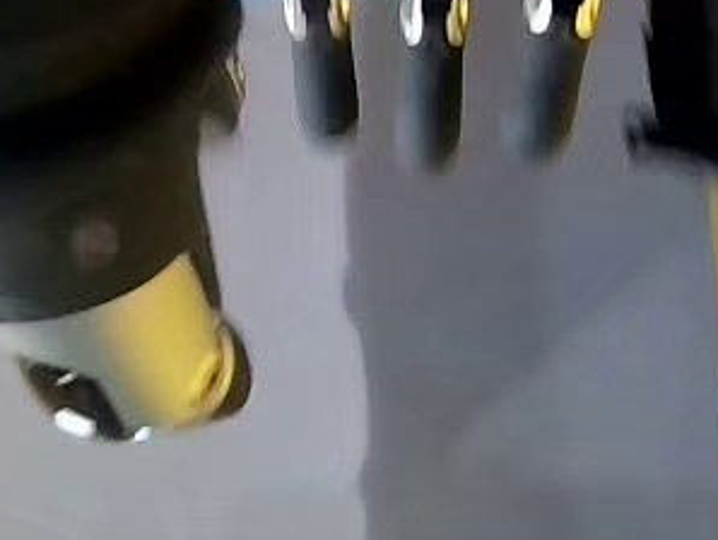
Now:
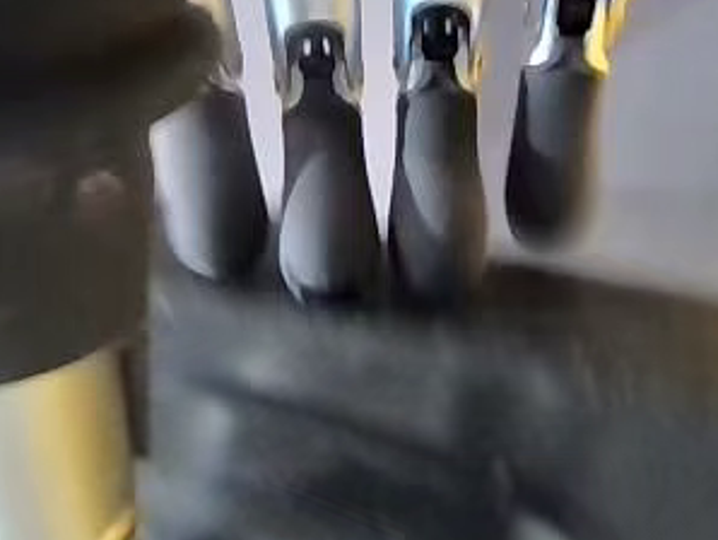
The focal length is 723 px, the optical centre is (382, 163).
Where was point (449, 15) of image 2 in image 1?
moved
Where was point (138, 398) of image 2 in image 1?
on the gripper
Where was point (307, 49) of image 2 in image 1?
moved
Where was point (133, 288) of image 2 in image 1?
on the gripper
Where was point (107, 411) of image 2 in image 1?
on the gripper
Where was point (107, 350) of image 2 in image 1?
on the gripper
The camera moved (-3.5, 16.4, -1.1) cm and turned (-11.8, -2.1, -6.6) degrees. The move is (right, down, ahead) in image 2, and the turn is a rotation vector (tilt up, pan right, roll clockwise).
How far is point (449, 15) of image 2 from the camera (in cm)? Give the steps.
Same point in image 1: it moved, so can't triangulate
Depth by eye ≈ 12.9 cm
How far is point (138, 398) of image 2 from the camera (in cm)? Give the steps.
Same point in image 1: it moves with the camera, so can't triangulate
Depth by eye ≈ 7.1 cm
